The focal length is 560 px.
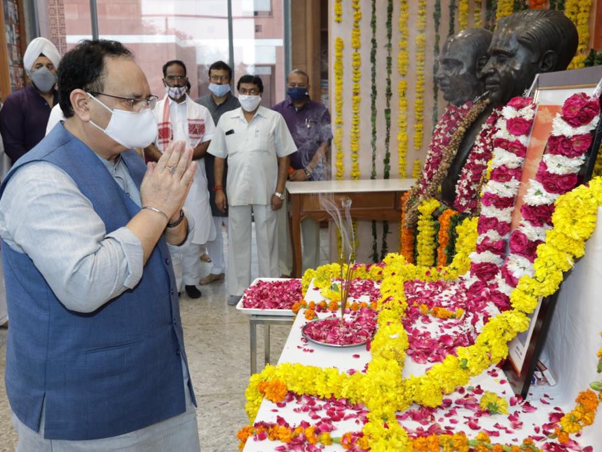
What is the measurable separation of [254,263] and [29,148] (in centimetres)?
260

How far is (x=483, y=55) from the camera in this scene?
3.31 metres

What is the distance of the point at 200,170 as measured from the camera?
15.9 ft

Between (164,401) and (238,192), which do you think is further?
(238,192)

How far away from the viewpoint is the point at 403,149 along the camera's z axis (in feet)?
17.1

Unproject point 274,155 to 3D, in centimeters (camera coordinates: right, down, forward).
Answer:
(-22, -59, 467)

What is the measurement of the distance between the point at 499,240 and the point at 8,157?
140 inches

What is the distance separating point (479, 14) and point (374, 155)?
1.51m

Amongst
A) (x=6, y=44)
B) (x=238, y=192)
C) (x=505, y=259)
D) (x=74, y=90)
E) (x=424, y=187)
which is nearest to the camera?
(x=74, y=90)

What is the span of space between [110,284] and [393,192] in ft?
11.6

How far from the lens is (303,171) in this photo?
5.18 m

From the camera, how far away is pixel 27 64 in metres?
3.81

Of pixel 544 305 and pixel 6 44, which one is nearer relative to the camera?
pixel 544 305

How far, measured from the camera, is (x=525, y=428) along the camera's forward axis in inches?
53.6

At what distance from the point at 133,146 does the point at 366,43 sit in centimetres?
405

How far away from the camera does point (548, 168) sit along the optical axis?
1.47 meters

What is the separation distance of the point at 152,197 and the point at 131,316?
12.0 inches

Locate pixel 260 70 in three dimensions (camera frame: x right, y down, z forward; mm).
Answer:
(-589, -2273, 8172)

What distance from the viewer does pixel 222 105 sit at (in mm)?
5216

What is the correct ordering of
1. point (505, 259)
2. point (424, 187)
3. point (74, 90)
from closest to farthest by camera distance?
1. point (74, 90)
2. point (505, 259)
3. point (424, 187)

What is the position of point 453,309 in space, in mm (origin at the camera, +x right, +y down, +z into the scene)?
(550, 301, 2040)

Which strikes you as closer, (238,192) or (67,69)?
(67,69)

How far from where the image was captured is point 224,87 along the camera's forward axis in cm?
502
